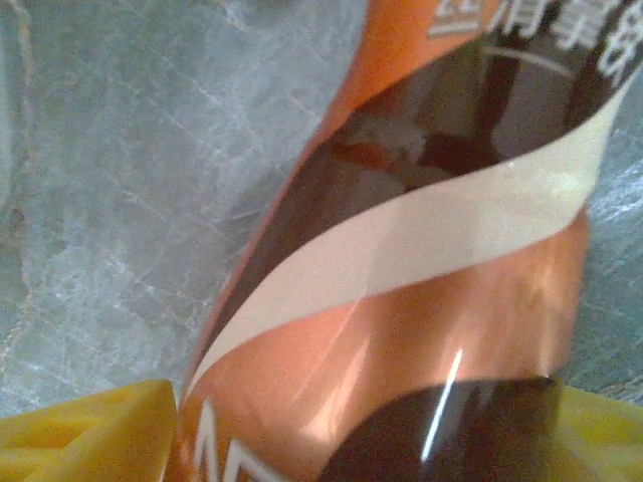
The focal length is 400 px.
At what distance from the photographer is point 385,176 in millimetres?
60

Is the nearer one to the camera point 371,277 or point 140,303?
point 371,277

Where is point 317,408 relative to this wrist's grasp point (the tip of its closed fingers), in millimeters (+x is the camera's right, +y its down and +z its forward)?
(-1, -12, -39)

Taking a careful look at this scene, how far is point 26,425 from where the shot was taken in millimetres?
69

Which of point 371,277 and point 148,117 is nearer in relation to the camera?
point 371,277

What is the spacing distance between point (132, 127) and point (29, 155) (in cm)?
3.4

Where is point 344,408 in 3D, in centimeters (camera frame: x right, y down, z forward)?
(0.4, 2.3, 5.4)

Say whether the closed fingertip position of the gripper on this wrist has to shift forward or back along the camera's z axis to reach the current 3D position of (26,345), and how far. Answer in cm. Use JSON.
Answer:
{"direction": "forward", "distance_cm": 4.0}

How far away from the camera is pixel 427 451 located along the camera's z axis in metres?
0.053

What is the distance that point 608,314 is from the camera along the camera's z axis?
0.083 m

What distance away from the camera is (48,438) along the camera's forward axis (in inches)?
2.82

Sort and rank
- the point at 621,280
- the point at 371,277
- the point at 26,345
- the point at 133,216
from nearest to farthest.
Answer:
the point at 371,277 → the point at 621,280 → the point at 133,216 → the point at 26,345

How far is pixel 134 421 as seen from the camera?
0.246 ft

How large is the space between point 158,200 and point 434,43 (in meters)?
0.072

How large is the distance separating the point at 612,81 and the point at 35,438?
114 mm

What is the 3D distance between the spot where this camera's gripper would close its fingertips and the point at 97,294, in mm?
72

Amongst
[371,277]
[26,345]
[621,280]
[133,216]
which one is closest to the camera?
[371,277]

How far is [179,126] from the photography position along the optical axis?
9.0 cm

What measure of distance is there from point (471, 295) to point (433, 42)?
4.0cm

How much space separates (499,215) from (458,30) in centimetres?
2.9

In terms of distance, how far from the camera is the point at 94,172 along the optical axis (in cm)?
10.0

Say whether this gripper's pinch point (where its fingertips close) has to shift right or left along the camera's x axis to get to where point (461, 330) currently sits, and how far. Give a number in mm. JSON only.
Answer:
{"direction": "right", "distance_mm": 19}

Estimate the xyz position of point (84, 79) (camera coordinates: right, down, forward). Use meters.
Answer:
(-0.054, -0.038, 0.091)

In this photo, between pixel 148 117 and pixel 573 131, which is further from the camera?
pixel 148 117

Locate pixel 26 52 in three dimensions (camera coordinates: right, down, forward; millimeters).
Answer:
(-68, -45, 92)

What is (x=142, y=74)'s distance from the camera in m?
0.087

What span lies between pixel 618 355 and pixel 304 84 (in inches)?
3.50
